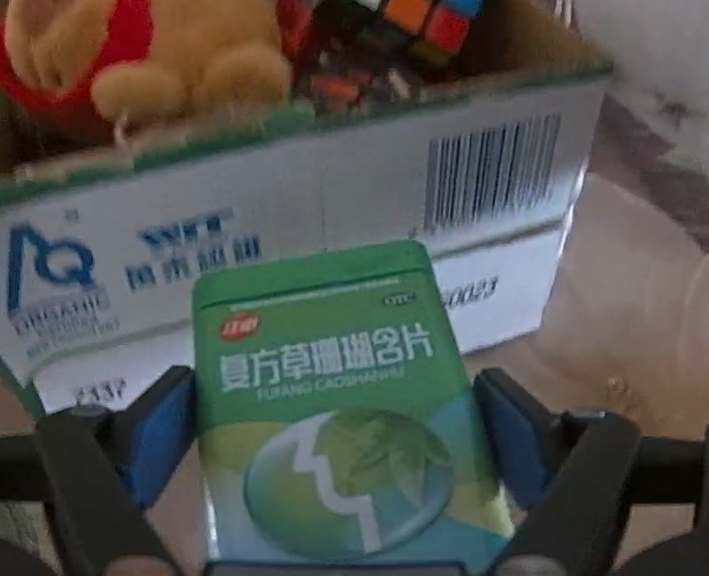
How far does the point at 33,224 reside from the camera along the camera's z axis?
6.33 inches

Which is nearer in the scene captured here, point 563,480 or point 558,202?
point 563,480

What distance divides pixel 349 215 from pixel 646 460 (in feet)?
0.415

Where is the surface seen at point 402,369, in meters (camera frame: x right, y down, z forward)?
(0.010, 0.017, 0.140)

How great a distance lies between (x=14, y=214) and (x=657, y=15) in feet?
0.608

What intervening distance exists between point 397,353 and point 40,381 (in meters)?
0.128

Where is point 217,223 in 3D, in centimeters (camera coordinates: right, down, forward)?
(-3.8, -1.8, 18.3)

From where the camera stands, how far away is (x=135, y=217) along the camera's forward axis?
6.75 inches

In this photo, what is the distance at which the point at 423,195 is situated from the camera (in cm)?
20.4

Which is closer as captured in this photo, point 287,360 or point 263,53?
point 287,360

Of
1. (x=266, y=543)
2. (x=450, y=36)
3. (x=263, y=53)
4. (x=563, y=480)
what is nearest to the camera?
(x=563, y=480)

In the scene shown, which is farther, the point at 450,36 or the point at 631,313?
the point at 631,313

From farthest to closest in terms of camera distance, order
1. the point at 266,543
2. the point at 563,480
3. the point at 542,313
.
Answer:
the point at 542,313, the point at 266,543, the point at 563,480

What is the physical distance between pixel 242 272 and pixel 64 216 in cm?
5.1

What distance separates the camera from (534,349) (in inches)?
11.37

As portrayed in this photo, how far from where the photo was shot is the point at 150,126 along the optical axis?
0.603 feet

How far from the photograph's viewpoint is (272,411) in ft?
0.442

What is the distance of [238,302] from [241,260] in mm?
43

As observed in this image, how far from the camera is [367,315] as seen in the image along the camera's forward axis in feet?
0.491

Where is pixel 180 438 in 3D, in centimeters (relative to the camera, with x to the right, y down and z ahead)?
(-3.4, 3.0, 12.7)

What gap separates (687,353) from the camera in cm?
28.7

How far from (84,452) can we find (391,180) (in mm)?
130

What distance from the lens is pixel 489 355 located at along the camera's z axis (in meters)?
0.286
